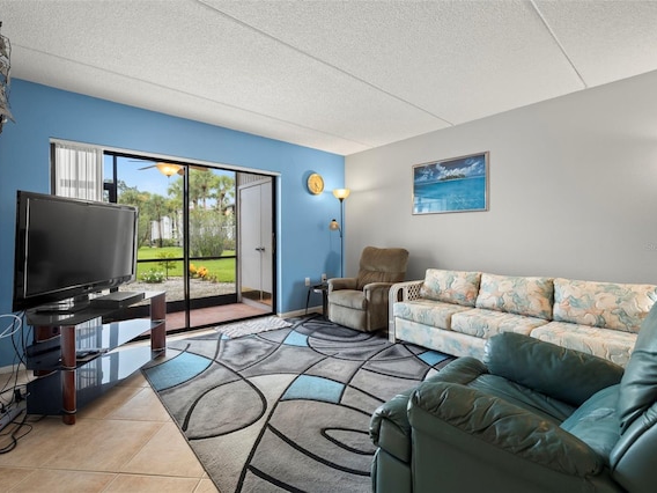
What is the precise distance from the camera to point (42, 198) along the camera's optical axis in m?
2.05

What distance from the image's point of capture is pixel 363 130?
4.18 meters

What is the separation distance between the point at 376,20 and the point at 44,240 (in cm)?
254

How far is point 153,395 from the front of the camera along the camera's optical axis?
2388 millimetres

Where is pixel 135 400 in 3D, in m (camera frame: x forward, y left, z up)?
(2.30, 1.36, -1.09)

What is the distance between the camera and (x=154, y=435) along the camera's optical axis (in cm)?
190

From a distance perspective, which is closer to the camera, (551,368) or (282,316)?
(551,368)

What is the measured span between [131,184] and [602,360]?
4.19m

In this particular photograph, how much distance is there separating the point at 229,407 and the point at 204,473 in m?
0.61

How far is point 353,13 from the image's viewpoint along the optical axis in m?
2.04

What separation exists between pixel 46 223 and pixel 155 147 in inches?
66.9

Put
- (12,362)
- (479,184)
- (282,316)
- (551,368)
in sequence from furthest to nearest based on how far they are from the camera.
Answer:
(282,316), (479,184), (12,362), (551,368)

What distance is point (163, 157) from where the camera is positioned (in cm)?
362

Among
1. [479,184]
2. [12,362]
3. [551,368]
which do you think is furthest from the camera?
[479,184]

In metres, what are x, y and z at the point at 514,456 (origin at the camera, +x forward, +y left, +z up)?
(0.98, -0.53, -0.60)

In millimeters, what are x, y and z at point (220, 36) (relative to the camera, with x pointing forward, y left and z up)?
(2245, 743, 1434)

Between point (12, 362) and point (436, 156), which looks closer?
point (12, 362)

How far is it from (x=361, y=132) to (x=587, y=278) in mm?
2860

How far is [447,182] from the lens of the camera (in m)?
4.14

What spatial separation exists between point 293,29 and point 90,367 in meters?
2.97

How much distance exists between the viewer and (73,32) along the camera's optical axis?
2167mm

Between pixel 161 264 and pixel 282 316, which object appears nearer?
pixel 161 264

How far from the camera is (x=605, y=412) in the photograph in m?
1.18
